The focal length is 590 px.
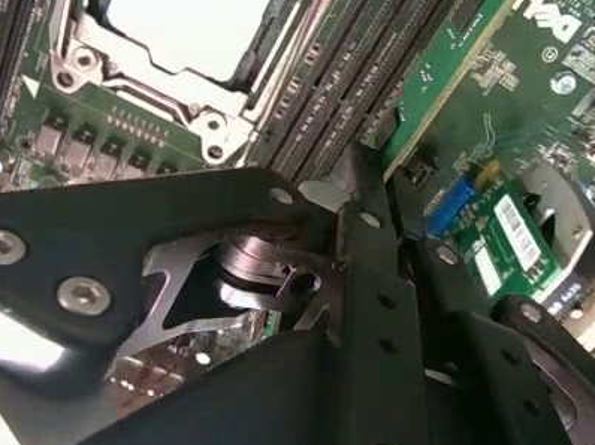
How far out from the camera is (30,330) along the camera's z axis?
6.9 cm

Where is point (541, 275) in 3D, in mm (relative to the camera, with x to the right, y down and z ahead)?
(66, 14, 157)

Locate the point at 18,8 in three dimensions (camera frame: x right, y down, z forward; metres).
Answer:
(-0.089, -0.069, 0.191)

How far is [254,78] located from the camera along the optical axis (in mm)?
199

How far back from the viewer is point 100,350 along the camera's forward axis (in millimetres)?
72

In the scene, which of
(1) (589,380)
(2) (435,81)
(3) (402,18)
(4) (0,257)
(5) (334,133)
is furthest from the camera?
(5) (334,133)

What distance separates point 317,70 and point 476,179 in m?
0.07

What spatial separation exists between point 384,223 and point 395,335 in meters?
0.05

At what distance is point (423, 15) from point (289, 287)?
0.11 m

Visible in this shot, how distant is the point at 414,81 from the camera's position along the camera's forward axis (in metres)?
0.17

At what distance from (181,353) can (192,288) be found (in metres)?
0.17

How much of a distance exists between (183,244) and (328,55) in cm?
11.6

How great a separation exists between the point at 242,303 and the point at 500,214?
0.357ft

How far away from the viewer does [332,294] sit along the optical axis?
10.0 centimetres

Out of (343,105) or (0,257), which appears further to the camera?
(343,105)

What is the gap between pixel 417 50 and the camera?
19.1 cm

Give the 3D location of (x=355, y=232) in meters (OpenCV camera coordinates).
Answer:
(0.012, 0.002, 0.123)

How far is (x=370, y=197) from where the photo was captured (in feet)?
0.46

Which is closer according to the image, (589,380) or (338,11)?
(589,380)

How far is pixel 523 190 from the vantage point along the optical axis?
187mm

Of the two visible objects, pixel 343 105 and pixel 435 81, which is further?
pixel 343 105

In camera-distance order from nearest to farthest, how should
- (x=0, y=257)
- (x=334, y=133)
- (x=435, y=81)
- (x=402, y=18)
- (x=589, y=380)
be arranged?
(x=0, y=257), (x=589, y=380), (x=435, y=81), (x=402, y=18), (x=334, y=133)

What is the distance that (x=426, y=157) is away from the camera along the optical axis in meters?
0.21
